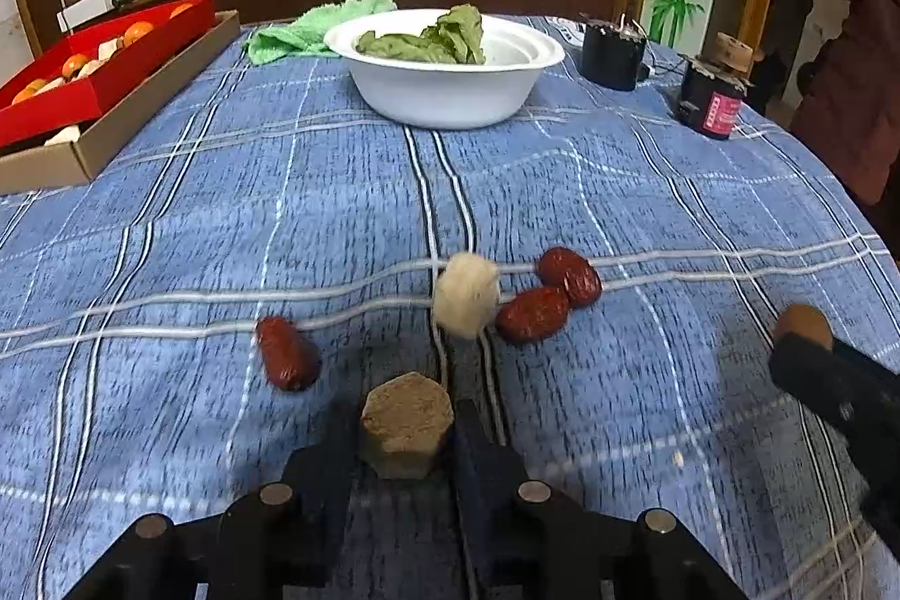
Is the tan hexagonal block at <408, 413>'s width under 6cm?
Yes.
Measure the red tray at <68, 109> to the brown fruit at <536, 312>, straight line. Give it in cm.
Around 34.5cm.
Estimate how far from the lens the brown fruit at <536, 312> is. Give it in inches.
5.5in or so.
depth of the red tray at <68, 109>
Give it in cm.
Around 22.1cm.
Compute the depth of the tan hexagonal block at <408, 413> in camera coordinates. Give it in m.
The camera is 0.111m from the tan hexagonal block at <408, 413>.
